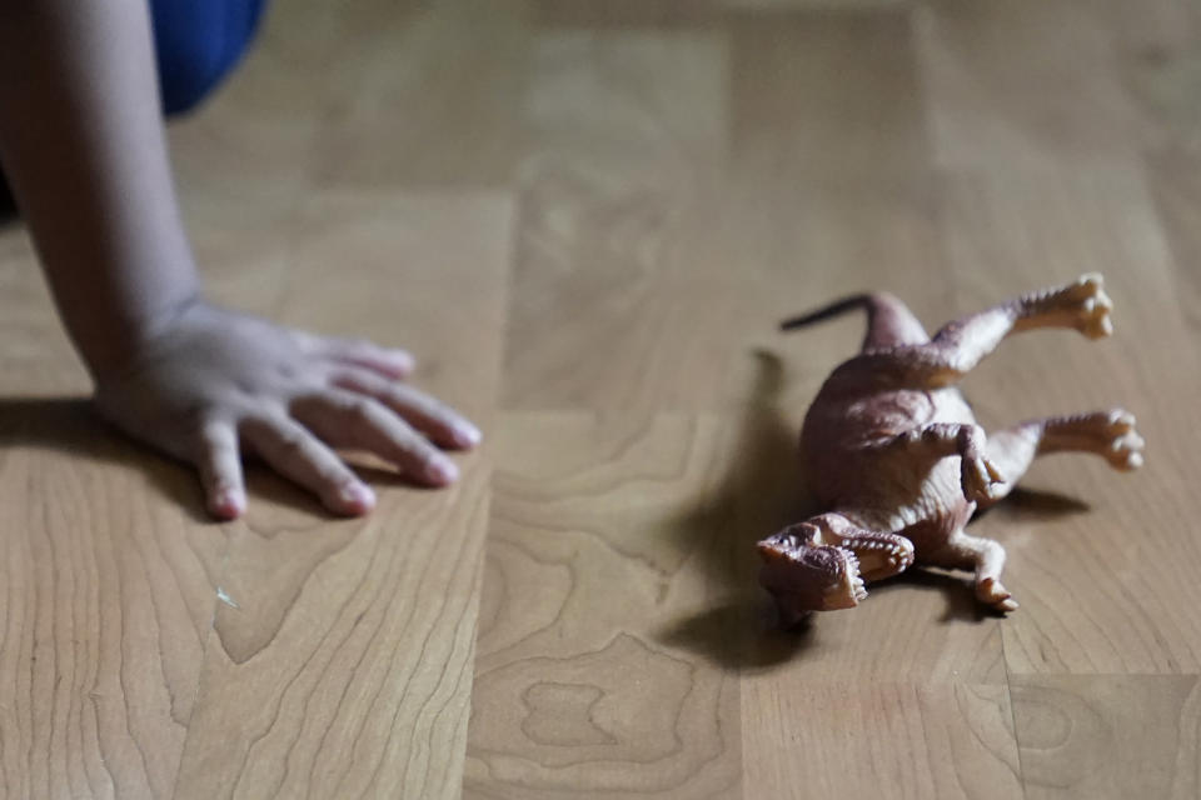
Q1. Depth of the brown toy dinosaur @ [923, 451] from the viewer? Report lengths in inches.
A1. 23.7 inches.

